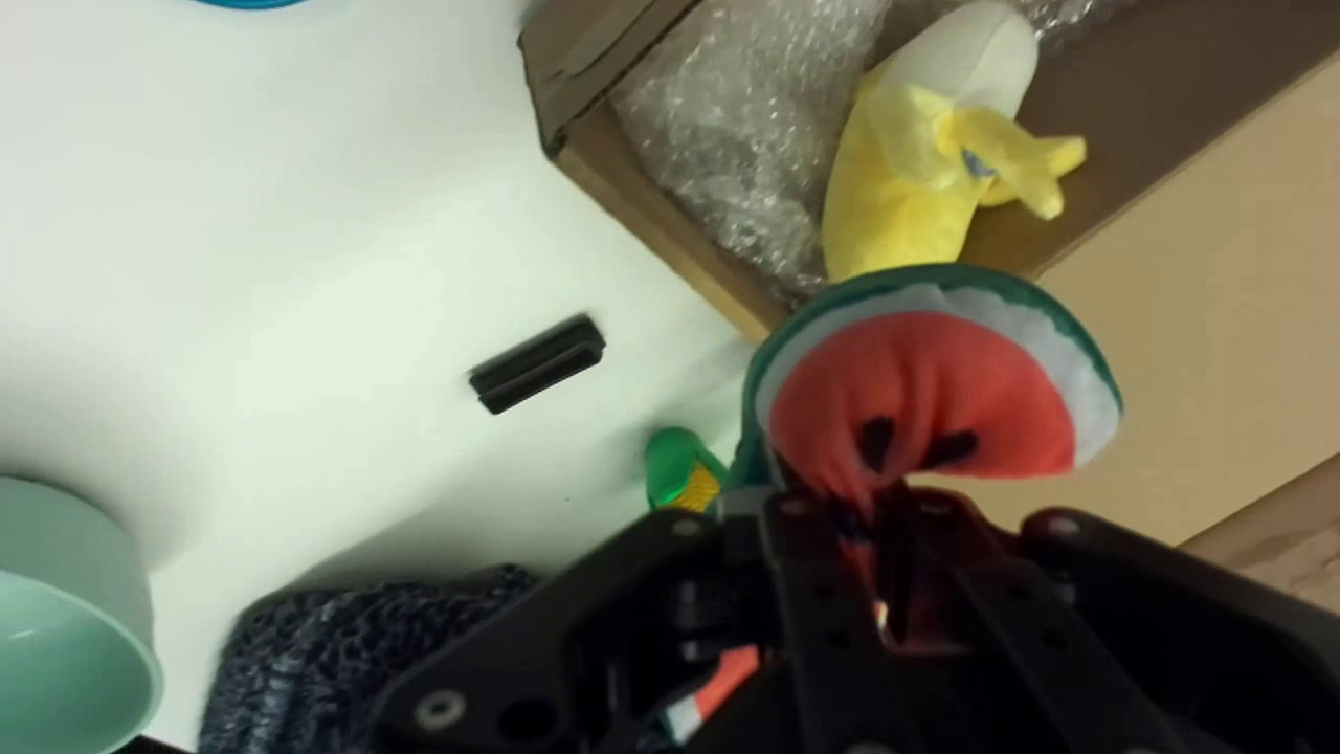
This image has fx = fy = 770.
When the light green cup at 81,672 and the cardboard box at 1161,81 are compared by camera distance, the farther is the light green cup.
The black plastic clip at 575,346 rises 0.018 m from the table.
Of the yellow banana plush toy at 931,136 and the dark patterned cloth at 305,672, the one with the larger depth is the dark patterned cloth.
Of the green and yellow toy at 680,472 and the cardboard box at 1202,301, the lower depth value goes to the cardboard box.
